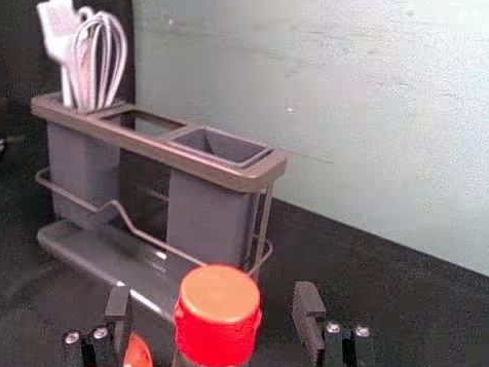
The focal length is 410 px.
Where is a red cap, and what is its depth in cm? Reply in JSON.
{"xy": [218, 316], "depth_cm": 12.9}
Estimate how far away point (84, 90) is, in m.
0.37
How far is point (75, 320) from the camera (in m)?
0.34
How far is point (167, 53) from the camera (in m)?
0.97
